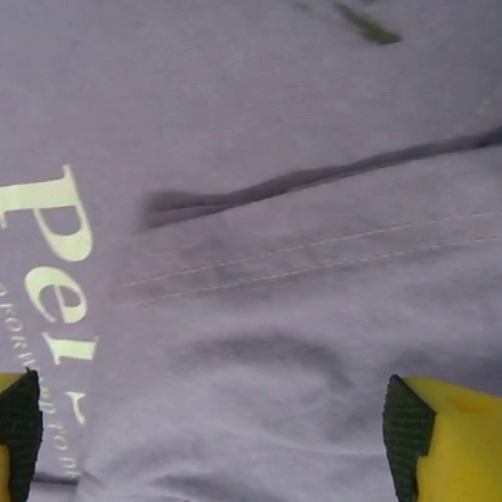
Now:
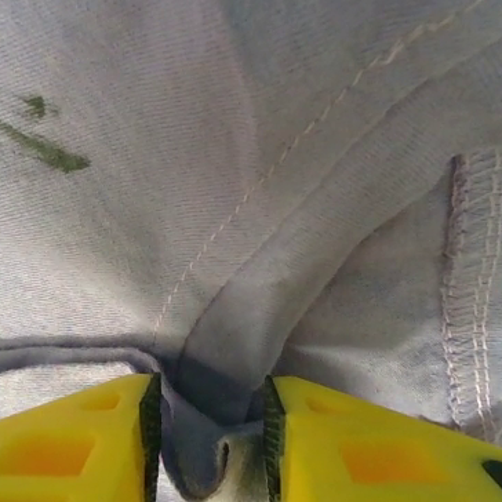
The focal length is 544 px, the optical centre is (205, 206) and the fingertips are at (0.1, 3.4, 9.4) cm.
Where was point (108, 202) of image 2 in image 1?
[406, 70]
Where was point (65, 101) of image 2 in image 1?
out of view
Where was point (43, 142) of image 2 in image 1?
[368, 21]
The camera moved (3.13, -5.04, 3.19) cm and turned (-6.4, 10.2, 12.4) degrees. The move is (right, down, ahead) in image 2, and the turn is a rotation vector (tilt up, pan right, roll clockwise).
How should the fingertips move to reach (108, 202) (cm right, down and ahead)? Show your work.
Same point in image 1: (406, 70)
Lens distortion: small
Without the rotation = (406, 70) rotated by (6.4, -10.2, -12.4) degrees = (268, -19)
Disparity in y = -19 - 202 = -221 px
Pixels from centre = -19 - 206 = -225 px
Depth = (focal length · move down - pixels from centre · move ahead) / disparity = (544 · (-5.04) - (-225) · 3.19) / (-221) = (-2741.76 - (-717.75)) / (-221) = -2024.01 / (-221) = 9.2 cm
Right of the camera = (x - centre x) · depth / focal length = (108 - 205) · 9.2 / 544 = -1.6 cm
Down from the camera = (y - centre y) · depth / focal length = (202 - 206) · 9.2 / 544 = -0.1 cm
From the fingertips = (right, down, depth) - fingertips = (-1.6, -0.1, 9.2) - (0.1, 3.4, 9.4) = (-1.7, -3.5, -0.2) cm
Would the fingertips close on that exact spot? no
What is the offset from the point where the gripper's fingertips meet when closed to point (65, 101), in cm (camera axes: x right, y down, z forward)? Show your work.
Same point in image 1: out of view, so can't triangulate
Depth ≈ 8.4 cm
Right of the camera = (x - centre x) · depth / focal length = (65 - 205) · 8.4 / 544 = -2.2 cm
Down from the camera = (y - centre y) · depth / focal length = (101 - 206) · 8.4 / 544 = -1.6 cm
From the fingertips = (right, down, depth) - fingertips = (-2.2, -1.6, 8.4) - (0.1, 3.4, 9.4) = (-2.3, -5.0, -1.0) cm
Would the fingertips close on that exact spot? no
